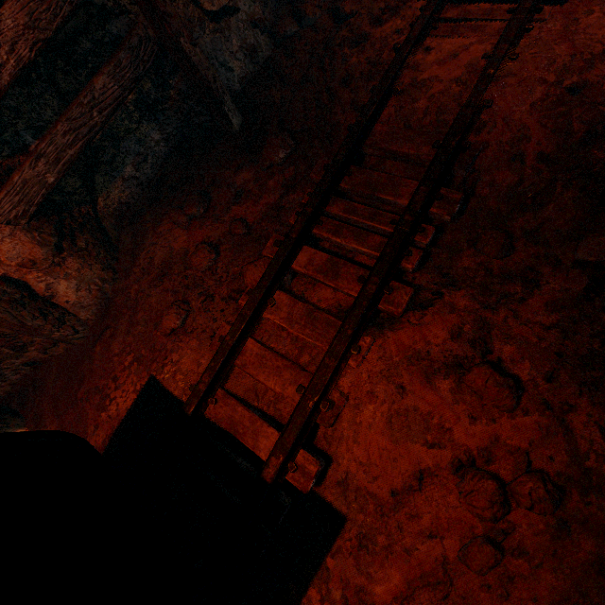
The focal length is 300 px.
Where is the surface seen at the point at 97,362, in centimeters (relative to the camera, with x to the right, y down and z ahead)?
(-182, 53, 269)

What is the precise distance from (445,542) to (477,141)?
2.55m

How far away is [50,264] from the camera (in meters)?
2.52

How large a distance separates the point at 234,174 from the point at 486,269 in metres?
2.48

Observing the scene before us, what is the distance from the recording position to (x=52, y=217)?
102 inches

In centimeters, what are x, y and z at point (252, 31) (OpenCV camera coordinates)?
(-56, -303, 339)

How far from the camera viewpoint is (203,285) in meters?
2.66

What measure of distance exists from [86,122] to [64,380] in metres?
2.27

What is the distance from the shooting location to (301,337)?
2104mm

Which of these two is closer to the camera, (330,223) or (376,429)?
(376,429)

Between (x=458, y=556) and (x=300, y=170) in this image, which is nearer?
(x=458, y=556)

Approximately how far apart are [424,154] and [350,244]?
34.5 inches

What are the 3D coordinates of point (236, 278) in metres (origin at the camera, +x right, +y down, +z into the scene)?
(-0.56, -0.21, 2.59)

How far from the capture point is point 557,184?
205 centimetres

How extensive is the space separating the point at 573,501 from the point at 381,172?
2.27 m

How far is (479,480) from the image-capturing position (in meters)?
1.56

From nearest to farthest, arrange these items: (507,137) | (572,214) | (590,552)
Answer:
(590,552)
(572,214)
(507,137)

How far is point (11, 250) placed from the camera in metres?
2.33

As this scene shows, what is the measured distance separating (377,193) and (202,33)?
103 inches

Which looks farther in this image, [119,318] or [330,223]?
[119,318]

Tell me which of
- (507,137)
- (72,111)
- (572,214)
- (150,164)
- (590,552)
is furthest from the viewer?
(150,164)

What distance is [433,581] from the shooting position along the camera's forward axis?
164 centimetres

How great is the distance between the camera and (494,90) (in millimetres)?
2207
